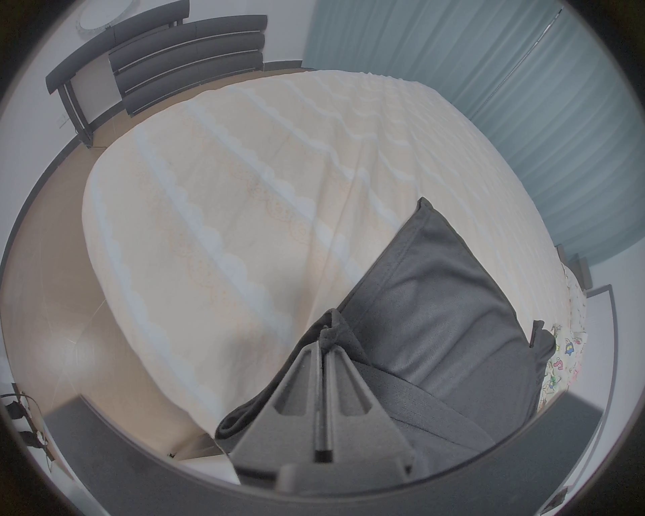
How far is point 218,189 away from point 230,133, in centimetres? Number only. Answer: 8.3
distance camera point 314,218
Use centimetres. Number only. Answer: 14.7
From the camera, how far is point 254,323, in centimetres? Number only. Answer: 11.1
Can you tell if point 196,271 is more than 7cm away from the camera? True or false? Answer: true
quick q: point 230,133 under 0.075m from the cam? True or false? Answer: false
